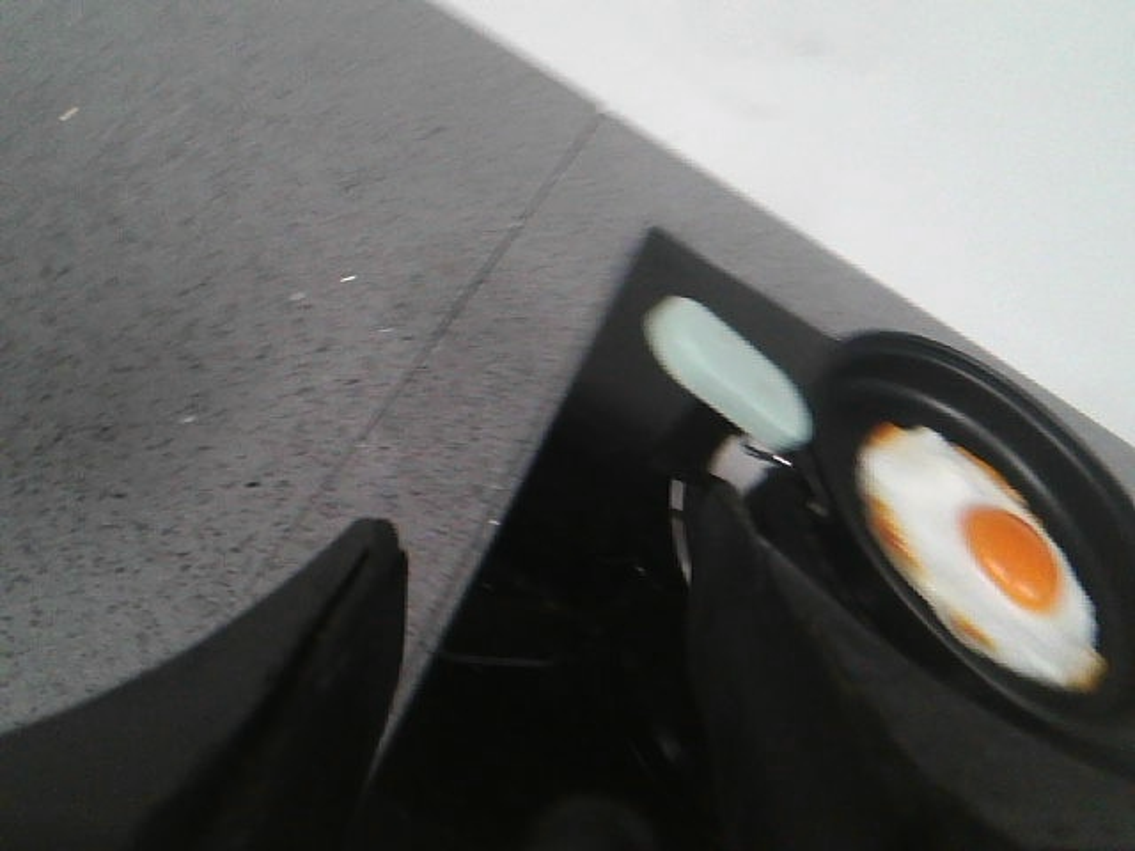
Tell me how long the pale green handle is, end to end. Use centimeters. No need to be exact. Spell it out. Seven centimetres.
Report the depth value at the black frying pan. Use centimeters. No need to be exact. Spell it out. Thirty-eight centimetres.
